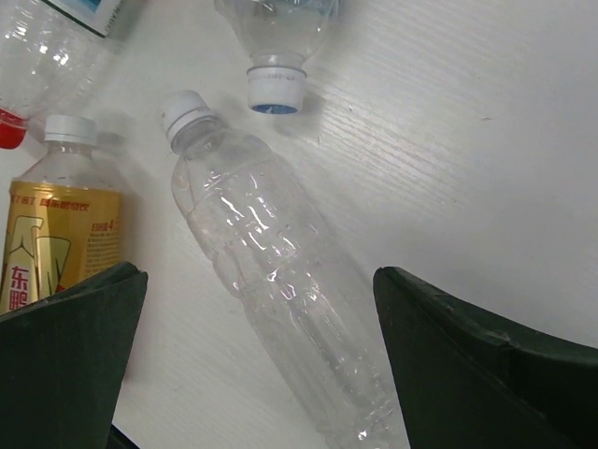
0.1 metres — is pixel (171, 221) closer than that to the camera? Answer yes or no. no
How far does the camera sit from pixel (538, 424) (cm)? I'd say 6.5 centimetres.
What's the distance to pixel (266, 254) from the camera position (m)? Its depth is about 0.252 metres.
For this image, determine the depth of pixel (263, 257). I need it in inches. 9.9 inches.
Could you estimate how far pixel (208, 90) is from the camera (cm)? It's roughly 26.0 centimetres from the lens.
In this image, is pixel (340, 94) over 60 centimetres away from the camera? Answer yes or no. no
